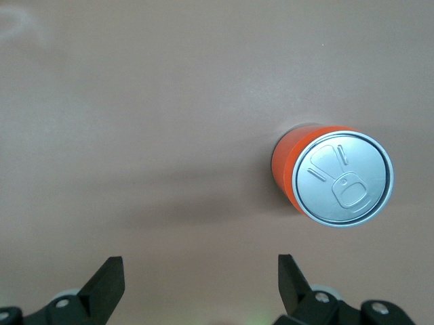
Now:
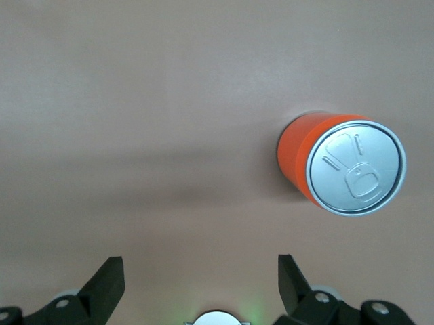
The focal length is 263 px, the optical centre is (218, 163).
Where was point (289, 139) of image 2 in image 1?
[279, 153]
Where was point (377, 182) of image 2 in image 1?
[365, 191]
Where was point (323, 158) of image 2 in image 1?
[308, 170]
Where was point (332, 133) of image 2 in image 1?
[316, 144]
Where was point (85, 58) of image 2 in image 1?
[86, 87]
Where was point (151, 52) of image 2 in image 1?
[146, 77]
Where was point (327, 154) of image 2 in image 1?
[311, 165]
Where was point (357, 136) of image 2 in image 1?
[339, 146]
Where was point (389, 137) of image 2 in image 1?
[373, 146]
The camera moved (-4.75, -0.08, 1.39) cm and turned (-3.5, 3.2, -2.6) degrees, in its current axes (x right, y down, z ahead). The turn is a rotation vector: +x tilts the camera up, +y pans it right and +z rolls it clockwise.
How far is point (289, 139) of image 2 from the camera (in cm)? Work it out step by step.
Match in image 1: (279, 153)
Lens distortion: small
Without the rotation = (279, 153) rotated by (3.5, -3.2, 2.6) degrees = (265, 139)
Disparity in x = 265 - 289 = -24 px
Pixels from centre = 265 - 218 = 47 px
Depth = (focal length * move right - pixels from centre * move ahead) / disparity = (263 * (-4.75) - 47 * 1.39) / (-24) = (-1249.25 - 65.33) / (-24) = -1314.58 / (-24) = 54.8 cm
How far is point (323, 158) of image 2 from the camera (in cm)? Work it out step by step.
Match in image 1: (308, 170)
Lens distortion: small
Without the rotation = (308, 170) rotated by (3.5, -3.2, 2.6) degrees = (292, 158)
Disparity in x = 292 - 323 = -31 px
Pixels from centre = 292 - 218 = 74 px
Depth = (focal length * move right - pixels from centre * move ahead) / disparity = (263 * (-4.75) - 74 * 1.39) / (-31) = (-1249.25 - 102.86) / (-31) = -1352.11 / (-31) = 43.6 cm
